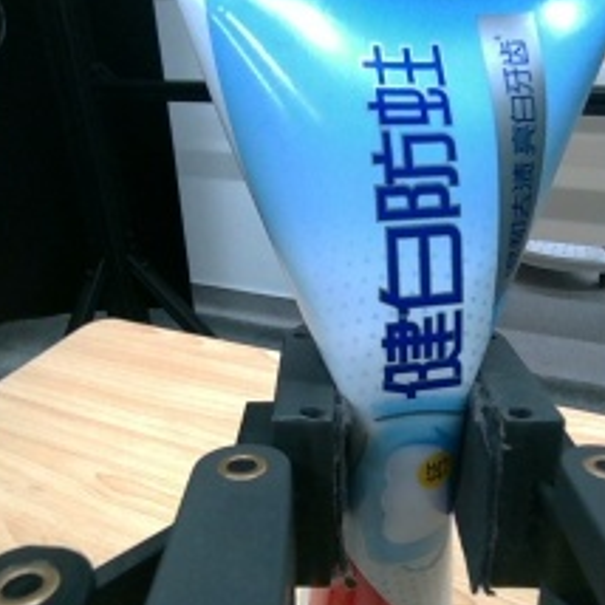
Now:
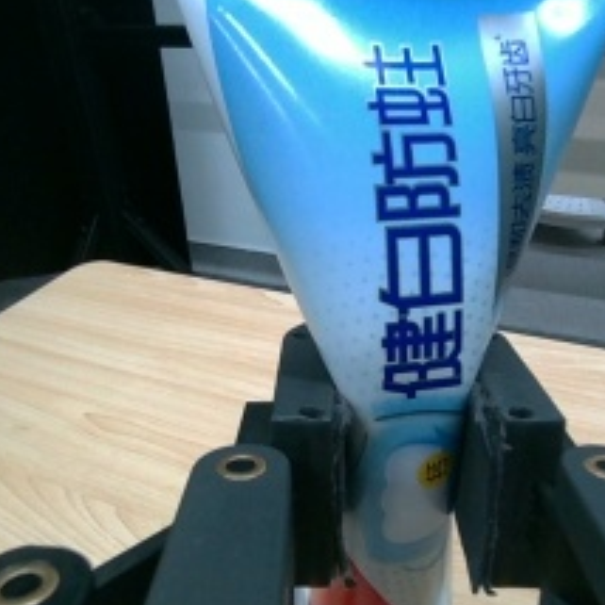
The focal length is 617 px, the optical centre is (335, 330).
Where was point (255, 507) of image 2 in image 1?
on the gripper
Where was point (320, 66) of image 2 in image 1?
moved
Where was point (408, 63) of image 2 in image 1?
moved
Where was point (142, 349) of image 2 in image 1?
[150, 409]
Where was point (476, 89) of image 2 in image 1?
moved
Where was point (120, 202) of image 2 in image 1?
[125, 246]
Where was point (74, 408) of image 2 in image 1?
[86, 468]
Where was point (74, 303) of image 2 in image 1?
[85, 362]
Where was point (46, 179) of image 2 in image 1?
[54, 225]
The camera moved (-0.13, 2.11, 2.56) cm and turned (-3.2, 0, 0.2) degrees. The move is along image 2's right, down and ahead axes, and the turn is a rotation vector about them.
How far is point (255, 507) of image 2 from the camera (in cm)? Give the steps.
In image 1: it moves with the camera, so can't triangulate
Estimated depth ≈ 6.4 cm
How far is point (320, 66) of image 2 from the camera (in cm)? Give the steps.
In image 1: it moved, so can't triangulate
Estimated depth ≈ 7.2 cm
